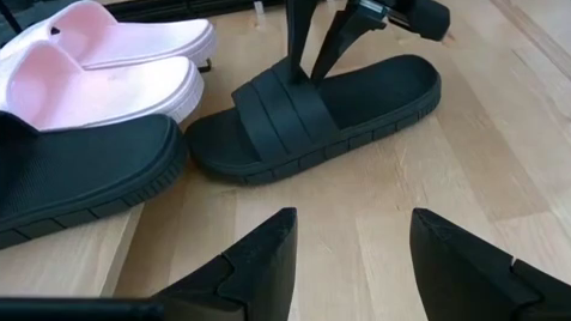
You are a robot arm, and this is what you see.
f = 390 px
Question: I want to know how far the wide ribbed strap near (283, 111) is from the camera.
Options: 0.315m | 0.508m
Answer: 0.315m

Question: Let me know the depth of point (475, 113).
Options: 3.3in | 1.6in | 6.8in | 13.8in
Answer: 13.8in

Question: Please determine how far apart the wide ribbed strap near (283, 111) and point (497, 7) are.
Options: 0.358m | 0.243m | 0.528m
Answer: 0.358m

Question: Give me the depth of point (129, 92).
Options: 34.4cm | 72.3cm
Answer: 34.4cm

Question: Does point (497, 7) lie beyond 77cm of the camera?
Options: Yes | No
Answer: No

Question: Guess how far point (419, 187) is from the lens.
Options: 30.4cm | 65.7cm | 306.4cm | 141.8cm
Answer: 30.4cm

